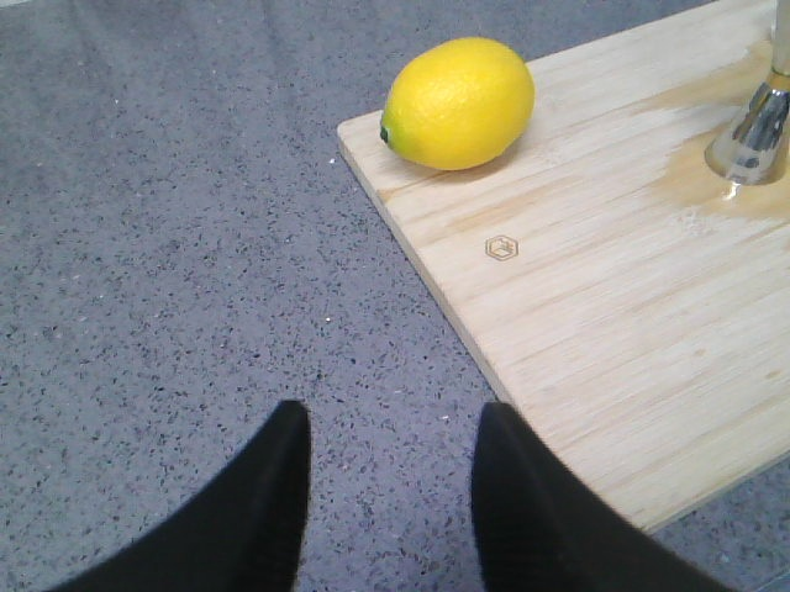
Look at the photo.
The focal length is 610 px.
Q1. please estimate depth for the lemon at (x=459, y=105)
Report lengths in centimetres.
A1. Roughly 30 centimetres.

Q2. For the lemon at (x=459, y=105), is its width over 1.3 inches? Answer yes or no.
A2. yes

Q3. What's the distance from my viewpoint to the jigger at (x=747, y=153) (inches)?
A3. Close to 13 inches.

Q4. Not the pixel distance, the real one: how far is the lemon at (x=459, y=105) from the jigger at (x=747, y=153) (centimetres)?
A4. Around 16 centimetres, point to point.

